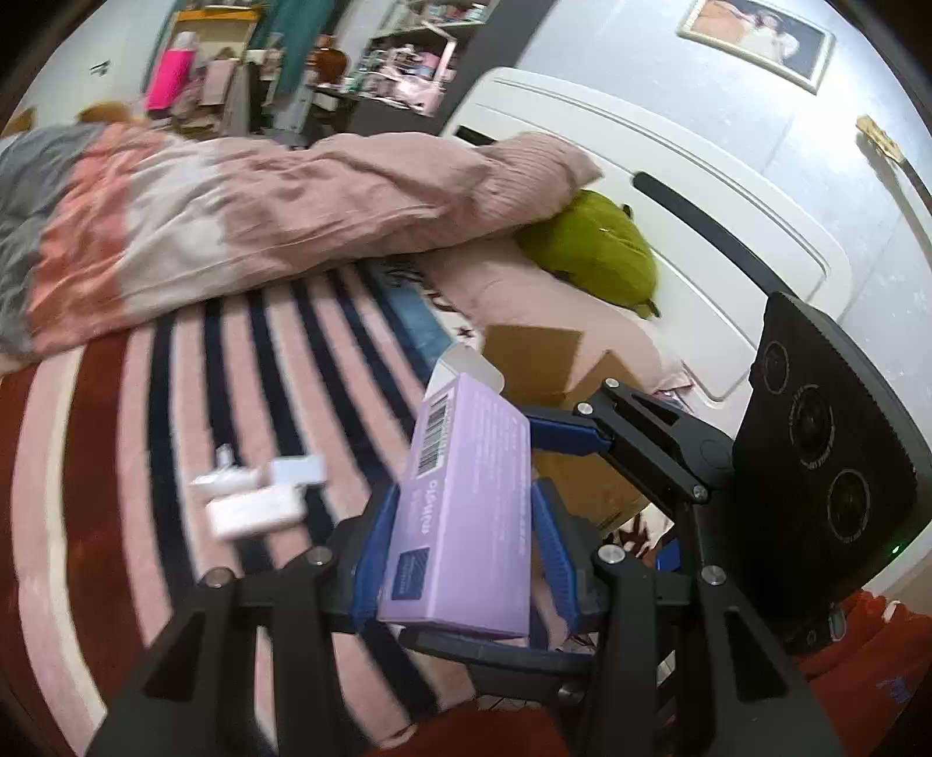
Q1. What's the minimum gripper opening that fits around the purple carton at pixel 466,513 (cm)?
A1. 4.2 centimetres

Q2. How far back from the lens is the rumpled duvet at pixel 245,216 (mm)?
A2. 367 millimetres

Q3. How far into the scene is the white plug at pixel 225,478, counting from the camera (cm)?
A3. 24.6 centimetres

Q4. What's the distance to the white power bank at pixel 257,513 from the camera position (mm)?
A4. 235 millimetres

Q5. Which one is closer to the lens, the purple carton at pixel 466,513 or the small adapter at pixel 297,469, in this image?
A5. the purple carton

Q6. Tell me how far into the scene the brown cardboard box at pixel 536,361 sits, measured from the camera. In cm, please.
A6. 34.3 centimetres

